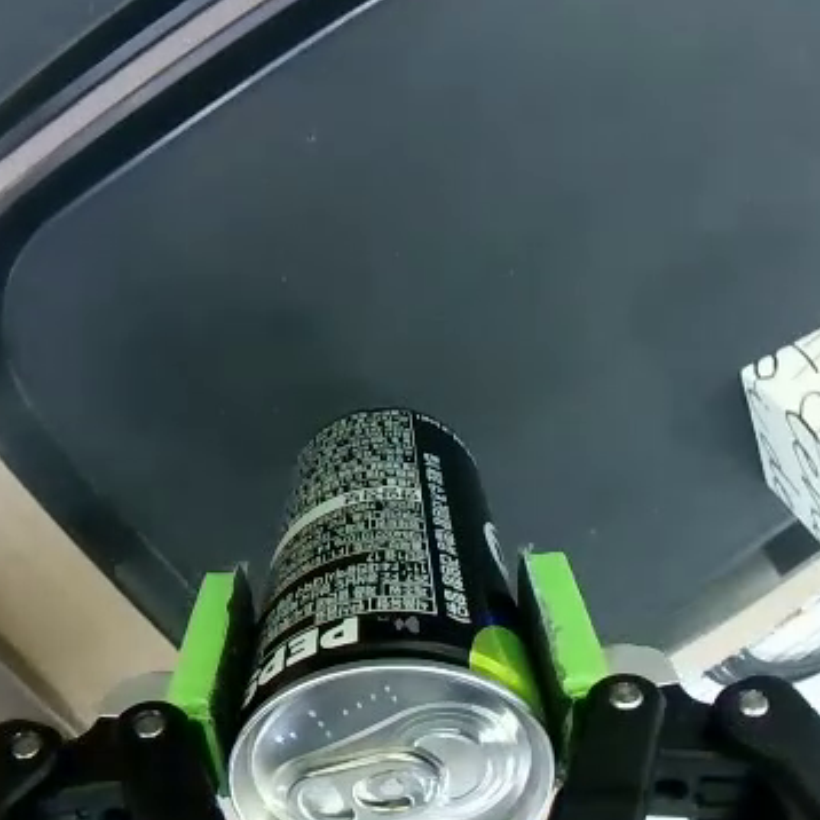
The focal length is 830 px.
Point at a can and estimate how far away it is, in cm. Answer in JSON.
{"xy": [395, 754], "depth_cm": 11.5}
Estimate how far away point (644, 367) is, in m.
0.26
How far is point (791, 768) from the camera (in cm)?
9.3
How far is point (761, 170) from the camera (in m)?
0.24
